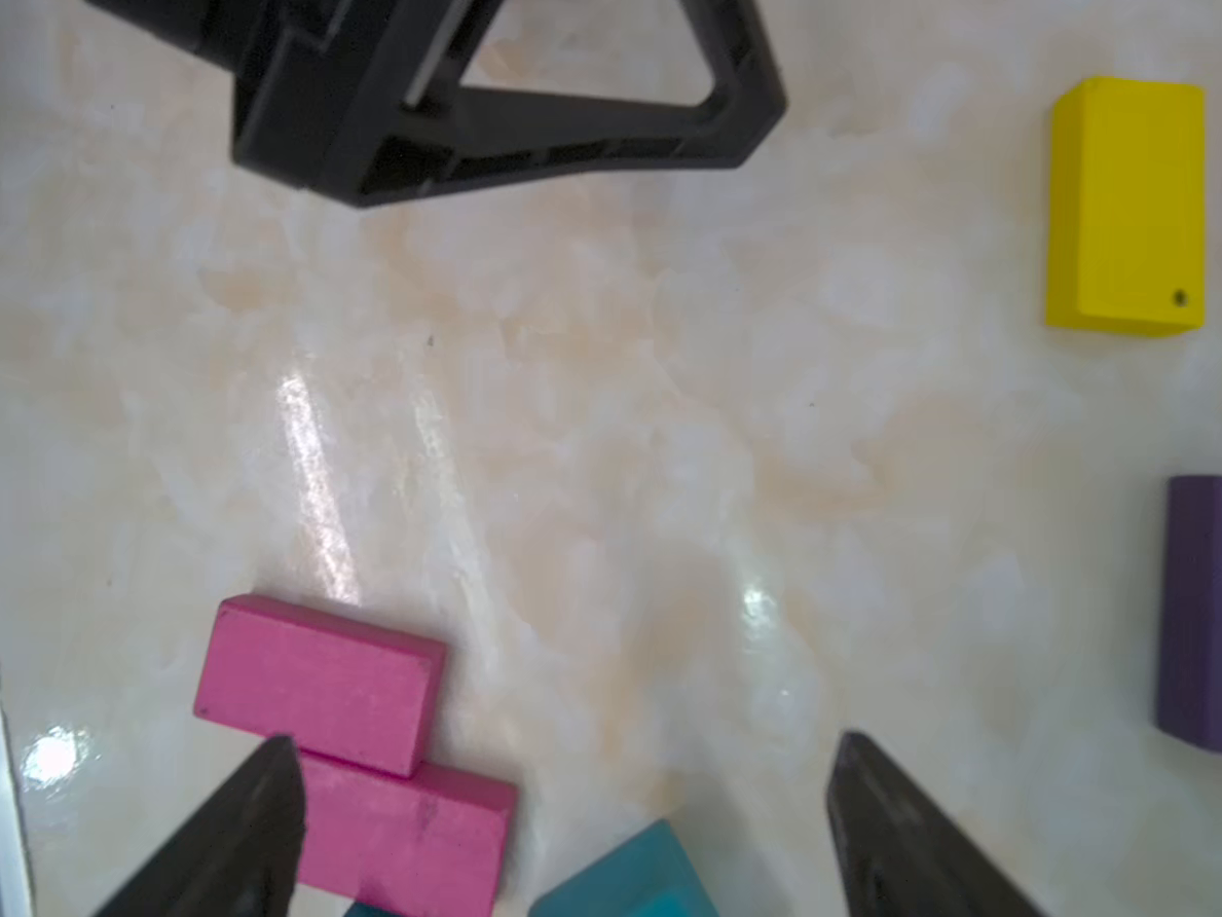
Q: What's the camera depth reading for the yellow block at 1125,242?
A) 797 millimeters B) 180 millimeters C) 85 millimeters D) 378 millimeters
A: B
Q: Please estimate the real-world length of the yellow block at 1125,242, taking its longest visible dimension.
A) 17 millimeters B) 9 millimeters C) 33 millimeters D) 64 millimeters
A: D
